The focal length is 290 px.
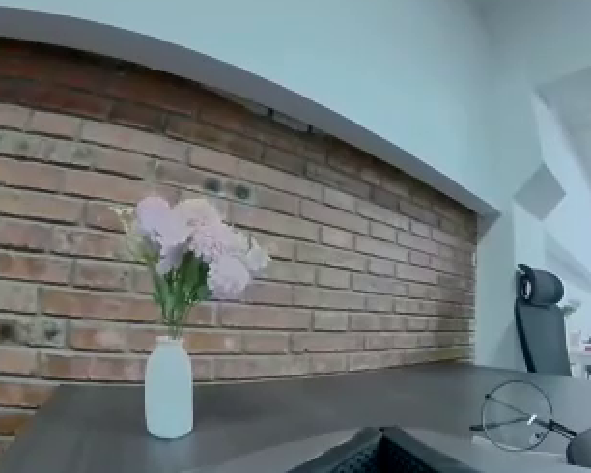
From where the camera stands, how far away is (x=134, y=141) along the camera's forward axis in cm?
64.3

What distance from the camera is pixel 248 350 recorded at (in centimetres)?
66.2

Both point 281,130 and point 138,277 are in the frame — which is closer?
point 138,277

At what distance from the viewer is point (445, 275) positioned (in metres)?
1.04

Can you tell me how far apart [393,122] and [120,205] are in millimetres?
740

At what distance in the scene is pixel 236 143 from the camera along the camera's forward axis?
75.0cm

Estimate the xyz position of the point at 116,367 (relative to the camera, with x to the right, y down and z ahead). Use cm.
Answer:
(-37.3, 24.6, 53.9)

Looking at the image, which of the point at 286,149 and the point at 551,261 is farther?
the point at 551,261

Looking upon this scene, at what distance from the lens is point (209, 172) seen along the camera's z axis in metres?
0.71

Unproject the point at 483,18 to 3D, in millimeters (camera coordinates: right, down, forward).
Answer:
(1134, -1543, 1496)

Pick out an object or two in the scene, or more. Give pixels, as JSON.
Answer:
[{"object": "glasses", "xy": [516, 414]}]

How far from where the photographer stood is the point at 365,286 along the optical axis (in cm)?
85.2

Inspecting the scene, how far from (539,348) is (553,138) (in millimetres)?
1102

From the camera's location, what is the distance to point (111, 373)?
0.53 m

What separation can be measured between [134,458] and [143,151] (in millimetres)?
589

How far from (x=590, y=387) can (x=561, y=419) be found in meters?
0.35

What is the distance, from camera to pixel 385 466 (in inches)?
3.17
